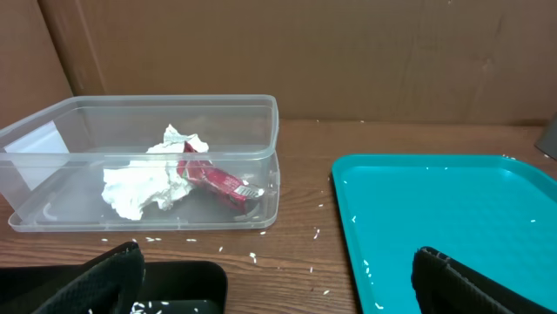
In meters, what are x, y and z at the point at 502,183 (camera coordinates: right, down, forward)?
(0.325, 0.037, 0.408)

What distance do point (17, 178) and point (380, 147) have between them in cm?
51.9

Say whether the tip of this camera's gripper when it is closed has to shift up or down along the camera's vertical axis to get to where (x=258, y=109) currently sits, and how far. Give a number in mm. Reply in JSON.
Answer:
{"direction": "up", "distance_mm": 108}

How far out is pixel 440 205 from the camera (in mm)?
370

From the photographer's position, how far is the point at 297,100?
607 mm

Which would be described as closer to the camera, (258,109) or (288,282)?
(288,282)

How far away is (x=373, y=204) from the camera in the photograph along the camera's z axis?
1.224ft

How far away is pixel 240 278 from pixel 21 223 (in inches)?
11.16

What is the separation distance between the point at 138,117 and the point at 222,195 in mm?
230

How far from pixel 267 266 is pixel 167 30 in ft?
1.648

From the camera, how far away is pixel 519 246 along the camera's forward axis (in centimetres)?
31.0

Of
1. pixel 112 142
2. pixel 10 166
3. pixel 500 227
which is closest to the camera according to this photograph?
pixel 10 166

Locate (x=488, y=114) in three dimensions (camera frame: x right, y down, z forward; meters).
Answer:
(0.433, -0.090, 0.581)

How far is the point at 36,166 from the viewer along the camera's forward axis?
29.8 cm

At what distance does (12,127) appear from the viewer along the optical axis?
33.8cm

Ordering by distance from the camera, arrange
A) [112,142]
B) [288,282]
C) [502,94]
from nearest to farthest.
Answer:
[288,282]
[112,142]
[502,94]

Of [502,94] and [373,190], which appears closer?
[373,190]

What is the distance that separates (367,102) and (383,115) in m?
0.047

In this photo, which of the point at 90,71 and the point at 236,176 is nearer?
the point at 236,176

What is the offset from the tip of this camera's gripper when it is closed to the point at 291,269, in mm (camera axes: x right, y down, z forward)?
(13, 80, 194)

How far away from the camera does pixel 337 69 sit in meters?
0.562

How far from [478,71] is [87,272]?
66.5cm

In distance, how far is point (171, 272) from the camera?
0.805 feet

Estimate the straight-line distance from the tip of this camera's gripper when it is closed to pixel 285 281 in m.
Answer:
0.202

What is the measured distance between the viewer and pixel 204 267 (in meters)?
0.241

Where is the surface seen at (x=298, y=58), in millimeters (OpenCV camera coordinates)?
(37, -196, 559)

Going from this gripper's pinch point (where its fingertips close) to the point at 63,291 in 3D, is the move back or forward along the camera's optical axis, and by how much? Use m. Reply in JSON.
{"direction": "back", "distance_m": 0.034}
